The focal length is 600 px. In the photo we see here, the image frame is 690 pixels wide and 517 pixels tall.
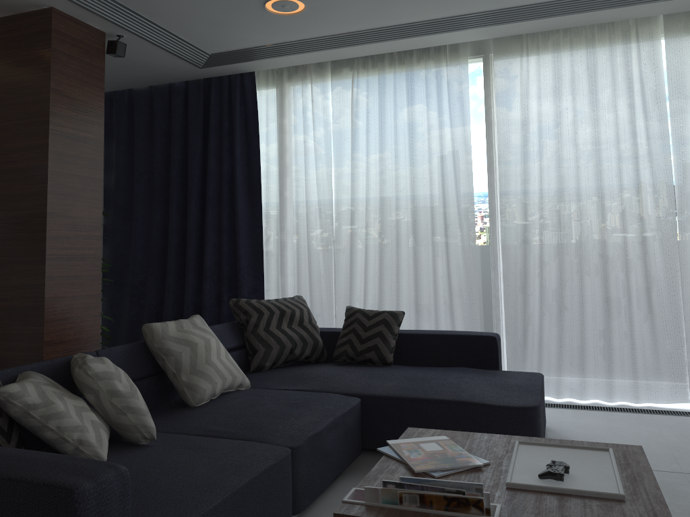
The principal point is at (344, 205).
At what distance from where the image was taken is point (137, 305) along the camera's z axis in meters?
5.21

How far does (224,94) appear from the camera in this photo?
5065 mm

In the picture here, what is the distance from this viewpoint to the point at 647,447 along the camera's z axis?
3012 millimetres

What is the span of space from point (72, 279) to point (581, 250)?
331 centimetres

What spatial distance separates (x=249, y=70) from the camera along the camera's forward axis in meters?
4.92

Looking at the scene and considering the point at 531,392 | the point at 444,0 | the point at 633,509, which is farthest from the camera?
the point at 444,0

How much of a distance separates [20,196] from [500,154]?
317 centimetres

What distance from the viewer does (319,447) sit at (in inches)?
94.7

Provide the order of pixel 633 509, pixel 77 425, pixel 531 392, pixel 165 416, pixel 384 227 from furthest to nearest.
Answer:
1. pixel 384 227
2. pixel 531 392
3. pixel 165 416
4. pixel 77 425
5. pixel 633 509

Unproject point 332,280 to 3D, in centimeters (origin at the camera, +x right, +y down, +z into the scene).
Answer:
(-10, 59, 469)

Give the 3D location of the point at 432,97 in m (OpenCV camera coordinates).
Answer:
(0.67, -0.82, 4.55)

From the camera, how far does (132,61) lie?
4.66 m

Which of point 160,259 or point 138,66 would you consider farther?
point 160,259

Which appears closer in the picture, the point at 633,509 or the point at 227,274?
the point at 633,509

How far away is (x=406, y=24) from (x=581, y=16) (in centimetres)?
116

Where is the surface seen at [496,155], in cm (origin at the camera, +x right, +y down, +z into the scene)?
(113, -37, 443)

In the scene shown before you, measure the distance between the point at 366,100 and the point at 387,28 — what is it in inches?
29.6

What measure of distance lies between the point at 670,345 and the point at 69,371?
3515 millimetres

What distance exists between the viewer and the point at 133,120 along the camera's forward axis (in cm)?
542

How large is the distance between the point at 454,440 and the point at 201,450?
900mm

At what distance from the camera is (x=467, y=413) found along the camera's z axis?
9.25ft

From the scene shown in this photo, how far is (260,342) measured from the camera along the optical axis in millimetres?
3611

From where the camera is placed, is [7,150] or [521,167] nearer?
[7,150]
